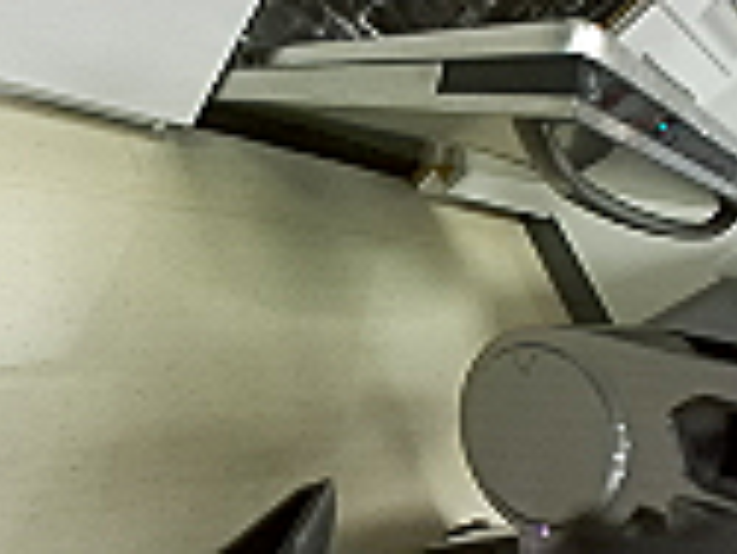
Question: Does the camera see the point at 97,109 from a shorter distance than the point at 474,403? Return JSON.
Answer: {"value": false}

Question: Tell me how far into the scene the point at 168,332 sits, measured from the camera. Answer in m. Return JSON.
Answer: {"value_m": 0.820}

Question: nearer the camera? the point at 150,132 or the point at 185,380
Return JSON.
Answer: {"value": "point at 185,380"}

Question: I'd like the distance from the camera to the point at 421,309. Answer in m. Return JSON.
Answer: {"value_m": 1.164}

